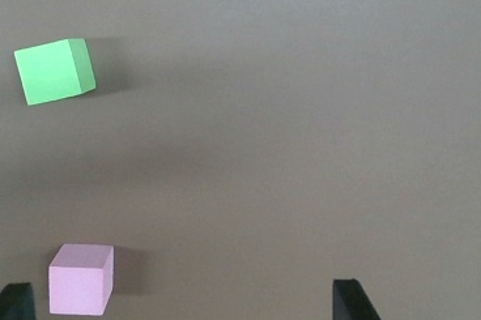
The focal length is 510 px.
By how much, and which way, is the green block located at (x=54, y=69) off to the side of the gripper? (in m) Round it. 0.16 to the left
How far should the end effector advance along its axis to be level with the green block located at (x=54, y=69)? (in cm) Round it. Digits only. 37
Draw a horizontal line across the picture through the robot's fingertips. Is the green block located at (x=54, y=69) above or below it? above
